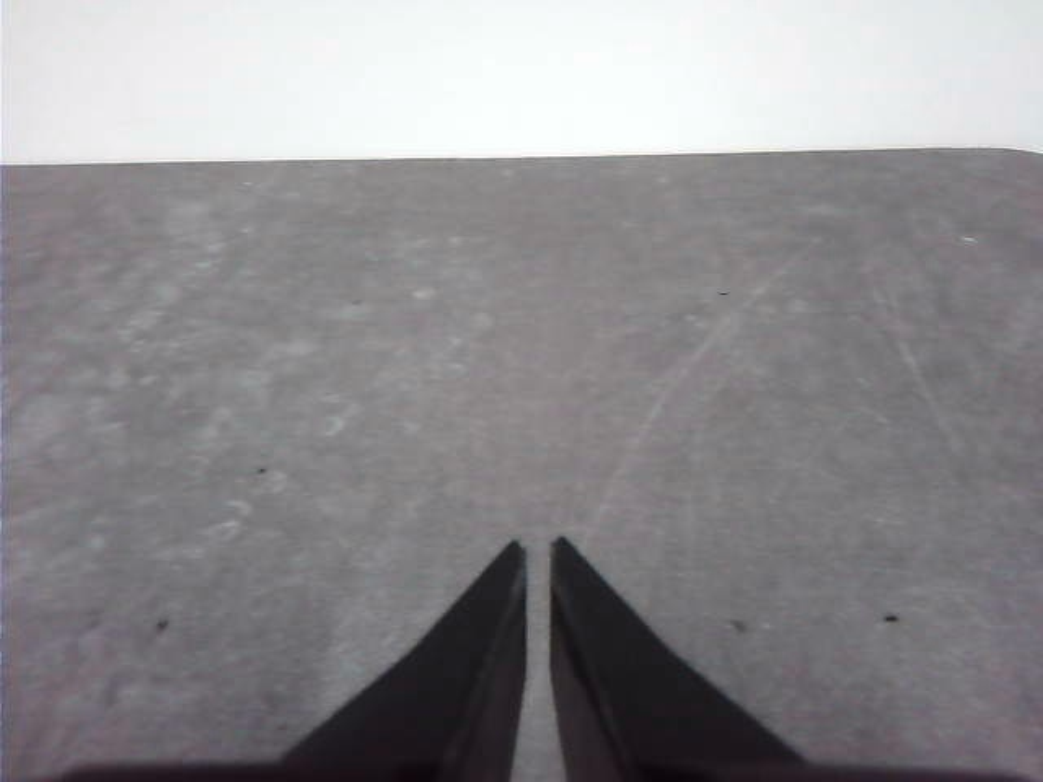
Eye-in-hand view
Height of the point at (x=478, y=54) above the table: 90 mm
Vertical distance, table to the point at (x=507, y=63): 84 mm
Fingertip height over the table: 117 mm
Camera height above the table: 211 mm
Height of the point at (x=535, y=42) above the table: 100 mm
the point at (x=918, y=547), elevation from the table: 0 mm
